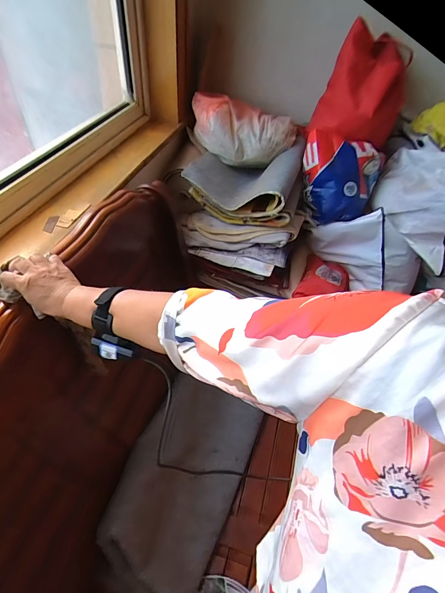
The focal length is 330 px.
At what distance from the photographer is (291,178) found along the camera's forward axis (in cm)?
101.6

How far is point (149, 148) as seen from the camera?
974 millimetres

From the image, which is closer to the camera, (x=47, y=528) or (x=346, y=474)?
(x=346, y=474)

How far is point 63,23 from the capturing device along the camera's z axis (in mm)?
1068

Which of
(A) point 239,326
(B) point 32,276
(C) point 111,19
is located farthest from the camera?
(C) point 111,19

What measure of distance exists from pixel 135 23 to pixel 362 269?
94.9cm

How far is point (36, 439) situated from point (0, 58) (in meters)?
1.379

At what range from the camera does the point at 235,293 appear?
1074 mm

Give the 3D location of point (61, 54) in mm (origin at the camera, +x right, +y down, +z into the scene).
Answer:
(-561, -845, 1148)

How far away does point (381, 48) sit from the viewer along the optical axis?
3.285 ft

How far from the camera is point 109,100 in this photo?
107.7 centimetres

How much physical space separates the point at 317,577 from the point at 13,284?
50.1 centimetres

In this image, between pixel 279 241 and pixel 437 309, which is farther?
pixel 279 241

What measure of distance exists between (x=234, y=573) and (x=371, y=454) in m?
0.751

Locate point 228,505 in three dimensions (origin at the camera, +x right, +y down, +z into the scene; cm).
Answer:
(1.6, 52.9, 83.5)

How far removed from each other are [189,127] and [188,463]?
998 millimetres

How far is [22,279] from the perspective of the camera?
48.0 cm

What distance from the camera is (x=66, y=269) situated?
1.696 feet

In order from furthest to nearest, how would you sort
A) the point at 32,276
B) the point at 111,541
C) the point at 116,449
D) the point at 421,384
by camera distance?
the point at 116,449, the point at 111,541, the point at 32,276, the point at 421,384

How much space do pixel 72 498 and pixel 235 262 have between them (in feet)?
2.309

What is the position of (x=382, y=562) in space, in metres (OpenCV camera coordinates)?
(0.102, 0.170, 0.210)

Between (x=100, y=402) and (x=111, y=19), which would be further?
(x=111, y=19)

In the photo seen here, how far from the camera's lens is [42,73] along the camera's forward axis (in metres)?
1.231
